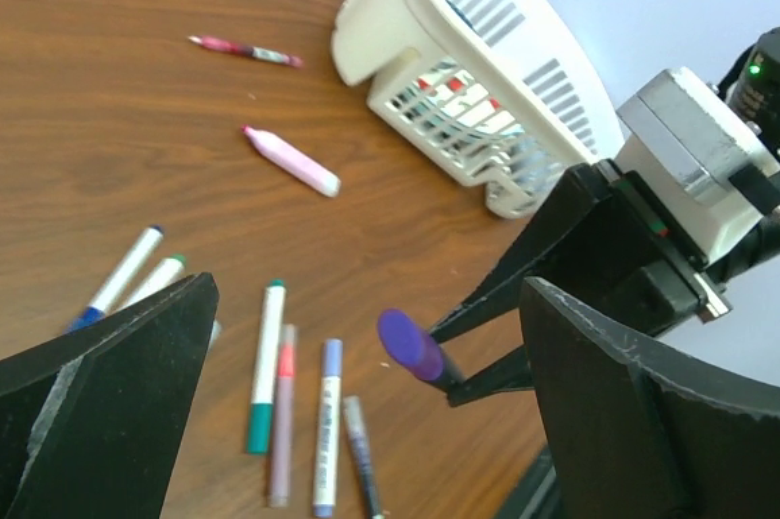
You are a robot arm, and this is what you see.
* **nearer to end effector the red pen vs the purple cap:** The purple cap
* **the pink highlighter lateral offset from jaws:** Left by 0.082 metres
